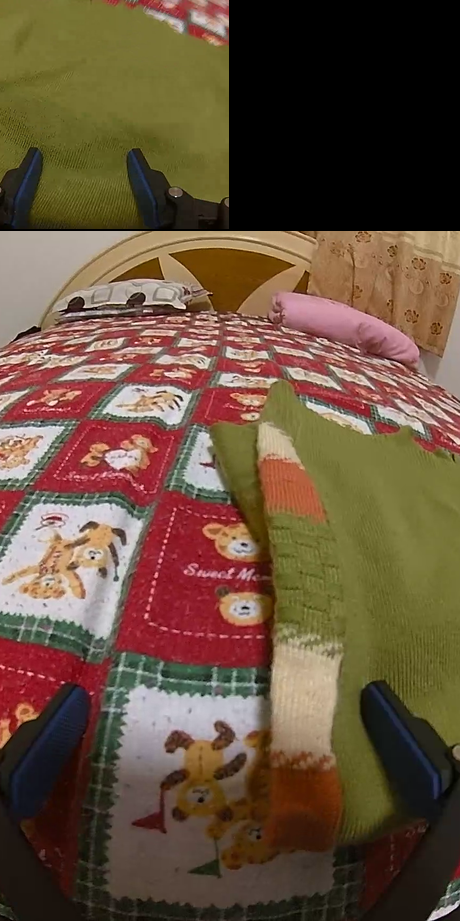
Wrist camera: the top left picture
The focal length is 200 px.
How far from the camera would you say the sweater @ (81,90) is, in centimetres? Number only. 13.9
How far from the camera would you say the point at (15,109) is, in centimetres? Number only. 11.7
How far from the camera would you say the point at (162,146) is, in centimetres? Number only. 12.5
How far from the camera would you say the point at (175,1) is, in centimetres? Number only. 37.3
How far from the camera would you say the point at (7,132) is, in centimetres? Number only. 10.7
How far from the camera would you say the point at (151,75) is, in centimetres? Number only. 16.7
